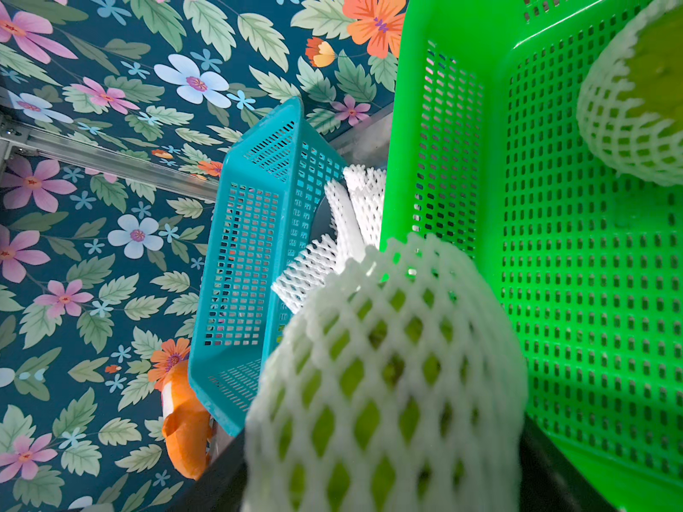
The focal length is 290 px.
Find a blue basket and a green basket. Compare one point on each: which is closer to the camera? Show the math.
Blue basket: pixel (271, 222), depth ≈ 53.3 cm
Green basket: pixel (629, 272), depth ≈ 17.9 cm
Compare the depths: 17.9 < 53.3
Closer: green basket
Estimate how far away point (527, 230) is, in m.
0.23
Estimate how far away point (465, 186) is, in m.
0.24
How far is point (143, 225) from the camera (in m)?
0.63
